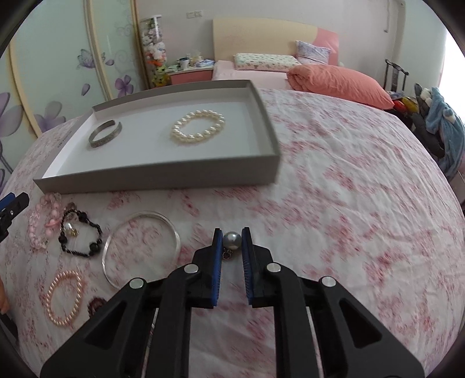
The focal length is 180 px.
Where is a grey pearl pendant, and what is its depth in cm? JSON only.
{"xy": [231, 239], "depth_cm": 11.7}
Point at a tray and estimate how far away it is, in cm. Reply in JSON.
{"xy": [142, 158], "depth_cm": 18.9}
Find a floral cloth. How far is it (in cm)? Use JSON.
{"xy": [360, 206], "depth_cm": 14.1}
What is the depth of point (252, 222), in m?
0.137
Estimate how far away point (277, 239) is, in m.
0.127
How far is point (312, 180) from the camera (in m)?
0.162
